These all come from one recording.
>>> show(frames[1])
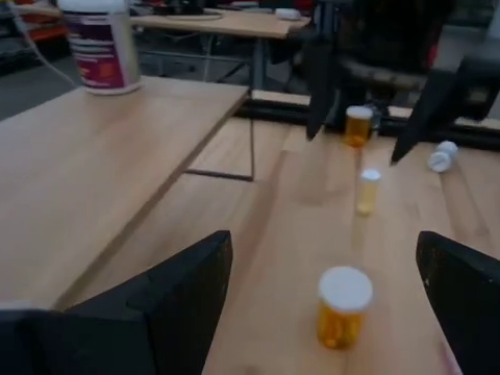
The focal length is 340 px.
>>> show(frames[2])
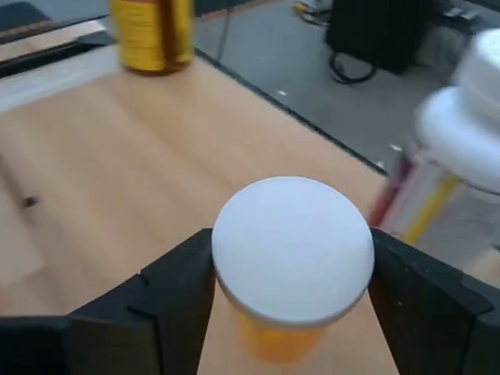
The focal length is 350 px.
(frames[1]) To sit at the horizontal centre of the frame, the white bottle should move right.
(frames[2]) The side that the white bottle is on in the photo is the right.
